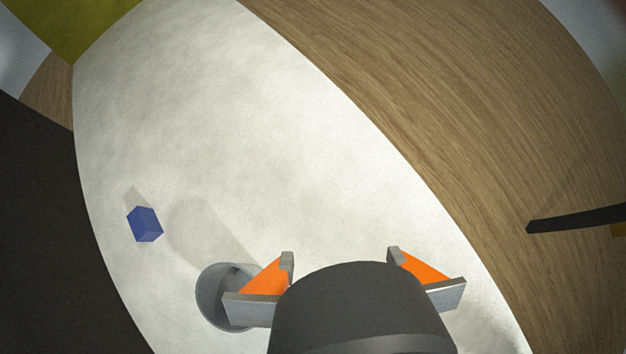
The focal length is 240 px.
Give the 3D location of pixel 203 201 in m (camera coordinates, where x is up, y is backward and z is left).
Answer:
(-0.037, -0.323, 0.162)

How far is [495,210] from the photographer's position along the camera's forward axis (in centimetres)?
98.0

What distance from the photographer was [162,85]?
1.247 ft

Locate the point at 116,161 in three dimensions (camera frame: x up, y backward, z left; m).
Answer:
(0.029, -0.346, 0.380)

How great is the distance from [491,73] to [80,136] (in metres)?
2.054

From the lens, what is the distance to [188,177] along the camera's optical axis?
0.333 meters

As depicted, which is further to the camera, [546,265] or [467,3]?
[467,3]

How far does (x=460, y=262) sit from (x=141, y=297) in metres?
0.512

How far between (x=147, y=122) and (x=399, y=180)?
45.0 centimetres

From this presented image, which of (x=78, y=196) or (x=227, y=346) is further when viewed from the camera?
(x=78, y=196)

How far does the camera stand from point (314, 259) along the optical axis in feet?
0.984

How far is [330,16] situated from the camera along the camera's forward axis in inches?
51.42

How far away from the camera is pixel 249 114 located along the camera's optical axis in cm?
35.4

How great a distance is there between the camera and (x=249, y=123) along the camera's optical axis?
0.350m

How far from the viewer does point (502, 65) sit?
47.66 inches

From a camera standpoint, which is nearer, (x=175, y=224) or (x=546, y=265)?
(x=175, y=224)

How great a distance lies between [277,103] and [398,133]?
87.9 centimetres
